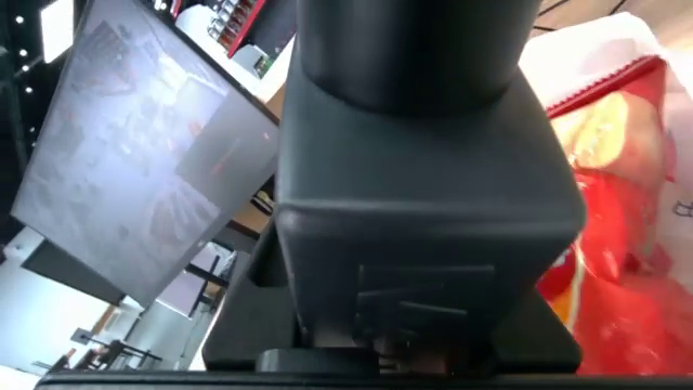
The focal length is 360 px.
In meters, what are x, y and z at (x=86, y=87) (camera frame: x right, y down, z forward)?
(-0.340, -0.140, 0.460)

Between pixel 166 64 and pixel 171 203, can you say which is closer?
pixel 166 64

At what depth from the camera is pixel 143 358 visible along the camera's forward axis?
12.024 ft

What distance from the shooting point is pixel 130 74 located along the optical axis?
436 millimetres

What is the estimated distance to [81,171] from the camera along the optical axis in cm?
52.7

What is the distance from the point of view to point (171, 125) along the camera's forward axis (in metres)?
0.460

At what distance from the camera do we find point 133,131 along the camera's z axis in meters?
0.478

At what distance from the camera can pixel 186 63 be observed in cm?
40.8

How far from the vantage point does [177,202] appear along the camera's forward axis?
1.718ft

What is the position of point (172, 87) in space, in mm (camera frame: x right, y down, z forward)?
(-211, -130, 430)

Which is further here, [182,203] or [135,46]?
[182,203]

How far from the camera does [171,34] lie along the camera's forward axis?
0.397 meters

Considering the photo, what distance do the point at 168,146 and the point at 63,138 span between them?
168mm

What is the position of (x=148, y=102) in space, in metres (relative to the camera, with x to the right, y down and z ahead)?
(-0.252, -0.117, 0.451)

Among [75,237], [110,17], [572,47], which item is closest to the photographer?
[572,47]

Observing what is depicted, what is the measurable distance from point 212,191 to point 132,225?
17.2 cm

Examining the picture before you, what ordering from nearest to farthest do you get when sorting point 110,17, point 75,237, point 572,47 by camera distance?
point 572,47, point 110,17, point 75,237

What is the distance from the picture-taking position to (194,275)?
1027 mm

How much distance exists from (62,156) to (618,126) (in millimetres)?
651

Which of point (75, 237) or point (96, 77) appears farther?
point (75, 237)

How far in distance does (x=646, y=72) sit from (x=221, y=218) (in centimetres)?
50.0

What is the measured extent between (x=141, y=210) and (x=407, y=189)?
59.3 centimetres

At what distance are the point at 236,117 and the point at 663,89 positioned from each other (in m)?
0.400
